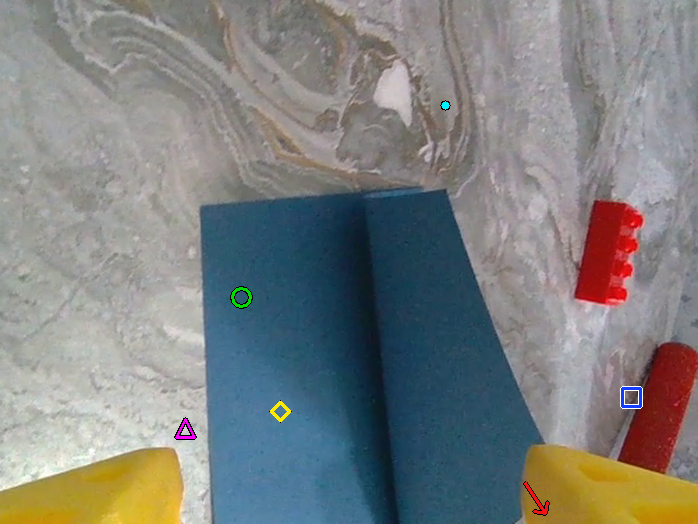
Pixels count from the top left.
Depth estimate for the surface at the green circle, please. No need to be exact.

Maybe 15 centimetres.

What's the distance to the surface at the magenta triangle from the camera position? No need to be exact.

Around 14 centimetres.

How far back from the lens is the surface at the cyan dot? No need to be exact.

20 centimetres, roughly.

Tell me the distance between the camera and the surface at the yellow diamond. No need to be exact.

Depth: 16 centimetres.

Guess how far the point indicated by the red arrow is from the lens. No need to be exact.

It's about 8 centimetres away.

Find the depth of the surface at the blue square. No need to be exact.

The camera is 53 centimetres from the surface at the blue square.

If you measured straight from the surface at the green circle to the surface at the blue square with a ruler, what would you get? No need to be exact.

It comes to 50 centimetres.

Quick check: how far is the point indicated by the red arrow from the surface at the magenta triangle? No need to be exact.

Estimated: 9 centimetres.

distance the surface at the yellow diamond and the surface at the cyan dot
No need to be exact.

Roughly 12 centimetres.

